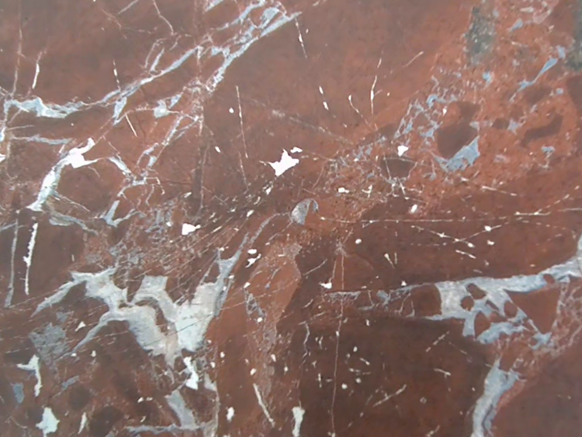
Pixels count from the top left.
What's the distance to pixel (383, 145) from the camera position? Roughly is fine. Write numbers in words.
Seventeen centimetres
Estimate the distance between the camera and pixel (509, 170). Roughly is fine. Write numbers in words.
Fifteen centimetres
Does pixel (295, 423) appear closer to the camera than pixel (208, 178) in this picture?
Yes
What distance separates pixel (506, 339) from the camera? Roughly is fine. Write numbers in words.
Fourteen centimetres
I'd like the distance from the camera to pixel (443, 210). Roughly is fine. Write numbers in words.
Sixteen centimetres
camera to pixel (98, 257) distance pls
Roughly is fine. Write numbers in words.
Twenty centimetres
how far is it pixel (443, 210) to pixel (208, 178)
Roughly is fine. Write numbers in words.
Eleven centimetres
Let me check the distance from pixel (509, 170) to pixel (383, 145). Roughly is fine. Write numbers in words.
Five centimetres
